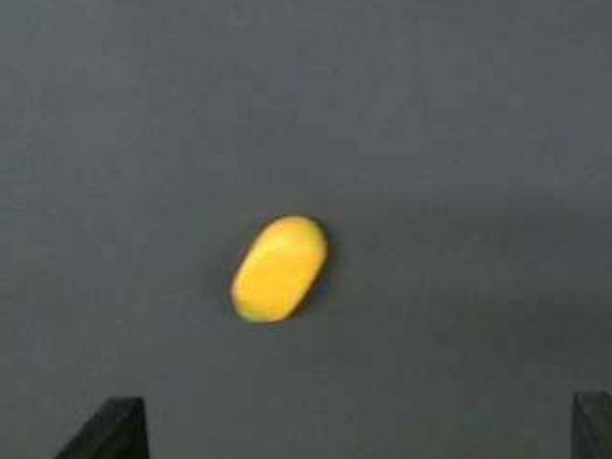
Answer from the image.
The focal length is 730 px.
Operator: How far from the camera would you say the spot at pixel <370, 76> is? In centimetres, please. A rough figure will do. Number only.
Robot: 50
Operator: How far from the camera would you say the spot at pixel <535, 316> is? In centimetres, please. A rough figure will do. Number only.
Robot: 54
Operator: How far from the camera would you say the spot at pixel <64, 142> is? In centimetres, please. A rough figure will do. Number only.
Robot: 54
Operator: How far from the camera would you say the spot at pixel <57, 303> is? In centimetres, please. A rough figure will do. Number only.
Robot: 58
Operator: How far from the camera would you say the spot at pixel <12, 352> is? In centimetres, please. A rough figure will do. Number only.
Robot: 59
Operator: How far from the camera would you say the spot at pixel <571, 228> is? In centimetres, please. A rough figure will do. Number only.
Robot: 52
